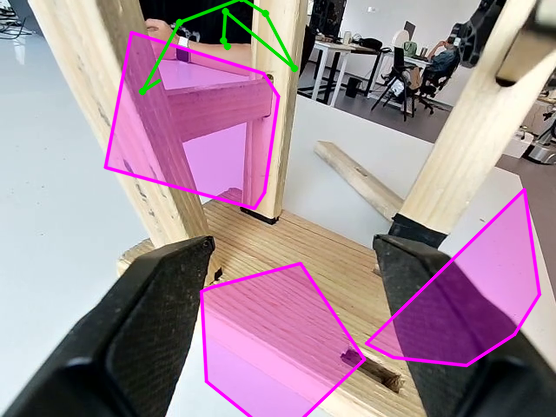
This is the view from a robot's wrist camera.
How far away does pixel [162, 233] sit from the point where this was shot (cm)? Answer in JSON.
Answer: {"value_cm": 14.7}
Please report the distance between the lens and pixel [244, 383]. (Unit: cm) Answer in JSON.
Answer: {"value_cm": 16.6}
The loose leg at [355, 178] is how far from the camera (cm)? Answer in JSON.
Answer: {"value_cm": 39.1}
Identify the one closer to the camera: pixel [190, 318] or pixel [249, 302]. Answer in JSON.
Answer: {"value": "pixel [190, 318]"}
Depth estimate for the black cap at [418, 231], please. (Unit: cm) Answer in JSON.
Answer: {"value_cm": 20.8}
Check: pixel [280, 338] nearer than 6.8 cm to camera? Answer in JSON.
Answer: {"value": false}
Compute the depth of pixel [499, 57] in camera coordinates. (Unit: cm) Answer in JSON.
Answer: {"value_cm": 13.9}
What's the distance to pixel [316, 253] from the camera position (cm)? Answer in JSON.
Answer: {"value_cm": 24.2}
